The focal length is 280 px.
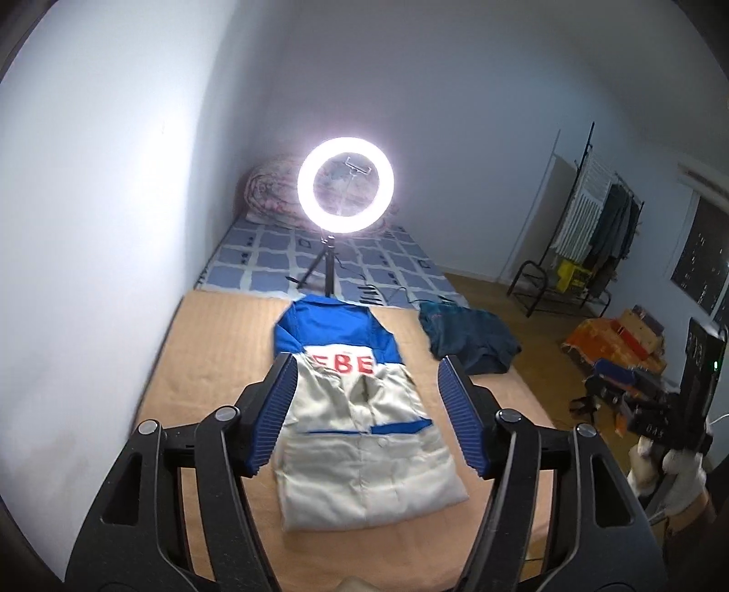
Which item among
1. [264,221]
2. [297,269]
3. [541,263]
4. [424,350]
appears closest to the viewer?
[424,350]

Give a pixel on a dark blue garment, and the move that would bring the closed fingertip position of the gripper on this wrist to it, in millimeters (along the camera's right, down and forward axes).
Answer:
(469, 339), offset (309, 111, 634)

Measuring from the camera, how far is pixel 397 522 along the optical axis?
337 millimetres

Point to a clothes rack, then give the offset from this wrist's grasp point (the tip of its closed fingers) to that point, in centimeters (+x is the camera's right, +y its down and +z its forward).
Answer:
(592, 228), offset (205.7, -57.8, 172.7)

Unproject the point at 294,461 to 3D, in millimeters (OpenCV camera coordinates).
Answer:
(-111, 278, 387)

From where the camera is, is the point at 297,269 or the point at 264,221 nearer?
the point at 297,269

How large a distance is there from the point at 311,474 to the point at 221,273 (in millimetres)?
666

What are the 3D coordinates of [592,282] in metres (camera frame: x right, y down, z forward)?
(2.334, -0.067, 2.176)

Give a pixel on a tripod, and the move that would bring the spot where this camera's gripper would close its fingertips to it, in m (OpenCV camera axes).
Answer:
(344, 185), offset (-0.047, -0.310, 0.583)

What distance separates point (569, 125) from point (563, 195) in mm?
691

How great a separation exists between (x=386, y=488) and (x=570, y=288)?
2.61 m

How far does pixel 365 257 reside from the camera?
4.072 ft

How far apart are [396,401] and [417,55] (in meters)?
1.84

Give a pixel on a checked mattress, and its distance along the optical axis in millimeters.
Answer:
[283, 260], 1002 millimeters

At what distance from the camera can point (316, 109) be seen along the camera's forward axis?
4.399 ft

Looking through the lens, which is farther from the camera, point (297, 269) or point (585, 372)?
point (585, 372)

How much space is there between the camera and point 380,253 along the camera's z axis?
52.40 inches

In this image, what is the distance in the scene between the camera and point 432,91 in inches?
56.16

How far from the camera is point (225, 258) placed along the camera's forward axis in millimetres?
895

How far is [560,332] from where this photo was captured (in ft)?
6.39

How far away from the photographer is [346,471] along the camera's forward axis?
0.40m

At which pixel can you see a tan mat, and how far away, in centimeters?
(214,346), 54.9 centimeters
